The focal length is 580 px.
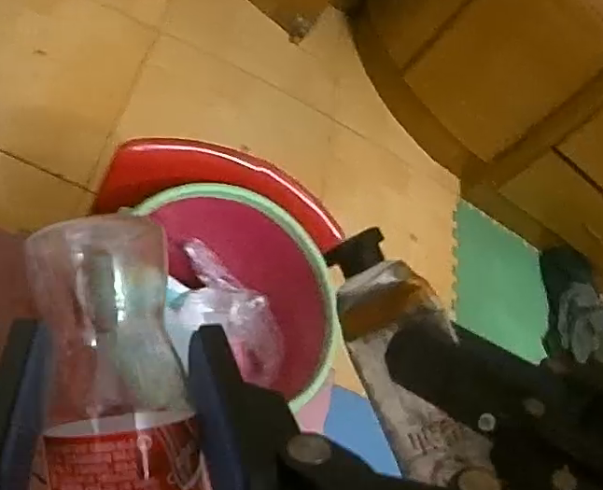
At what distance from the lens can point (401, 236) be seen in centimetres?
142.5

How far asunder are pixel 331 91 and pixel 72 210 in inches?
31.80

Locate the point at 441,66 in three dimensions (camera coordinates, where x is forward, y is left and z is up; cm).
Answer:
(141.8, -38.7, 44.1)

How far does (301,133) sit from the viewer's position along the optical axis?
1.38 meters

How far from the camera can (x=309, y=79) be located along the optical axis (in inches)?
58.40

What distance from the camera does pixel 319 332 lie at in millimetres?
586

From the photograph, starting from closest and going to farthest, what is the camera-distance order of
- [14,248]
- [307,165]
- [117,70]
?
[14,248] → [117,70] → [307,165]

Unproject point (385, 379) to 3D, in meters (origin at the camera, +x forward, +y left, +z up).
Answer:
(0.171, -0.027, -0.040)

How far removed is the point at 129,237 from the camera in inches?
4.35

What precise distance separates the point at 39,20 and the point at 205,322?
884mm

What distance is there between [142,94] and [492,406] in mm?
1164

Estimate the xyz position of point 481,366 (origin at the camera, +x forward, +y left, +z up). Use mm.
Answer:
(155, -52, -34)

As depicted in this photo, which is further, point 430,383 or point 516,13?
point 516,13

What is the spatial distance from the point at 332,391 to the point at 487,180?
0.77 m

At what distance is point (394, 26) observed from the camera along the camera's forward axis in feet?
4.88

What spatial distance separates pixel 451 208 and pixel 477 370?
1485 mm

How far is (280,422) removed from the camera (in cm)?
9.4

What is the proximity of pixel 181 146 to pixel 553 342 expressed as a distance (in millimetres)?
1422

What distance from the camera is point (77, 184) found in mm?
1014

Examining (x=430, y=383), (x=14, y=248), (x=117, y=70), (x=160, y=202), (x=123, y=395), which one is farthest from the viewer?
(x=117, y=70)

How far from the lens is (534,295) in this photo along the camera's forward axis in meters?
1.65

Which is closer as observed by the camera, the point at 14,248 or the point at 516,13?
the point at 14,248

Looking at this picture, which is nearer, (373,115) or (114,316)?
(114,316)
